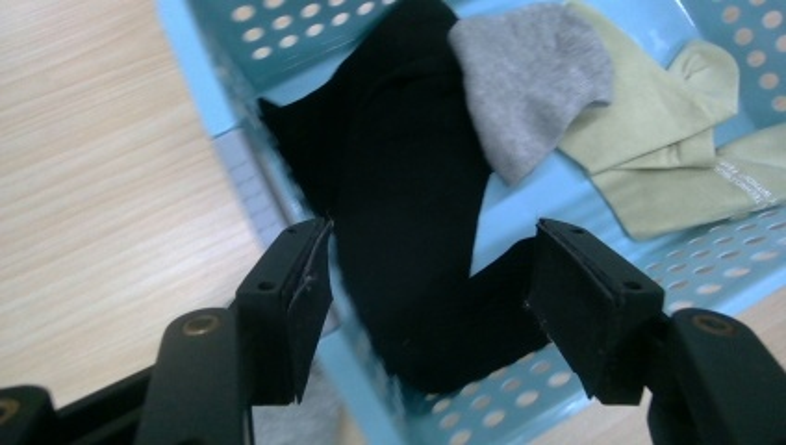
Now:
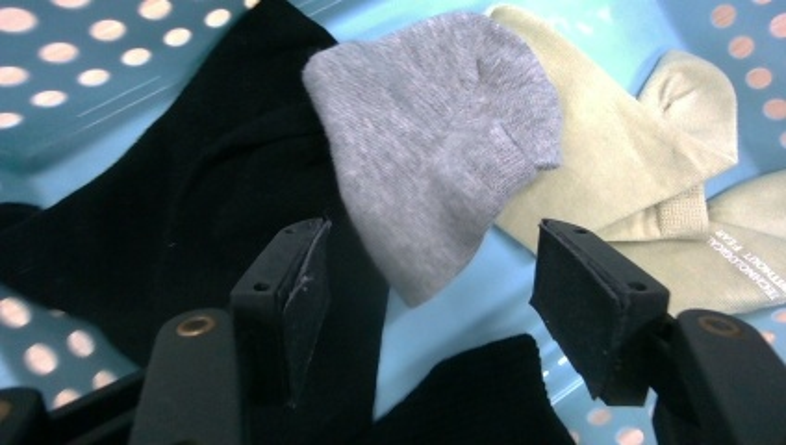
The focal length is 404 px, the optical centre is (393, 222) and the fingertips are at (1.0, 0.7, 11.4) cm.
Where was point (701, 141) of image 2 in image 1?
[711, 98]
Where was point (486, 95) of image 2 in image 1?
[560, 58]
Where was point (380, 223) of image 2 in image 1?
[496, 124]
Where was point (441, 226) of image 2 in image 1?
[534, 128]
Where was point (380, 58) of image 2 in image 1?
[494, 28]
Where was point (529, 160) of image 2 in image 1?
[590, 96]
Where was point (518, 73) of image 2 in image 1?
[583, 43]
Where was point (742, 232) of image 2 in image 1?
[740, 162]
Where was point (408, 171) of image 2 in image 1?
[513, 96]
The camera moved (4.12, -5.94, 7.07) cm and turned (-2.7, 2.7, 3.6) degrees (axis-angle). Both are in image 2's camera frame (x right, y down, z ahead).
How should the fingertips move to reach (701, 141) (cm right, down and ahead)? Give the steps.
Match in image 1: (711, 98)
Lens distortion: small
Corrected for the turn = (711, 98) rotated by (2.7, -2.7, -3.6) degrees = (677, 63)
Shift in y = 63 - 141 = -78 px
Pixels from centre = 63 - 222 = -159 px
Depth = (focal length · move down - pixels from centre · move ahead) / shift = (404 · (-5.94) - (-159) · 7.07) / (-78) = (-2399.76 - (-1124.13)) / (-78) = -1275.63 / (-78) = 16.4 cm
Right of the camera ≈ 12.7 cm
Down from the camera ≈ -3.3 cm
Offset = (right, down, depth) - fingertips = (12.7, -3.3, 16.4) - (1.0, 0.7, 11.4) = (11.7, -4.0, 5.0) cm
Is that point where the fingertips would close? no
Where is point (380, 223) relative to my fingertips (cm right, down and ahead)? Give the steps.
Match in image 1: (496, 124)
Lens distortion: small
Corrected for the turn = (496, 124) rotated by (2.7, -2.7, -3.6) degrees = (470, 99)
Shift in y = 99 - 223 = -124 px
Pixels from centre = 99 - 222 = -123 px
Depth = (focal length · move down - pixels from centre · move ahead) / shift = (404 · (-5.94) - (-123) · 7.07) / (-124) = (-2399.76 - (-869.61)) / (-124) = -1530.15 / (-124) = 12.3 cm
Right of the camera = (x - centre x) · depth / focal length = (380 - 393) · 12.3 / 404 = -0.4 cm
Down from the camera = (y - centre y) · depth / focal length = (223 - 222) · 12.3 / 404 = 0.0 cm
Offset = (right, down, depth) - fingertips = (-0.4, 0.0, 12.3) - (1.0, 0.7, 11.4) = (-1.4, -0.7, 0.9) cm
Is that point where the fingertips would close? maybe
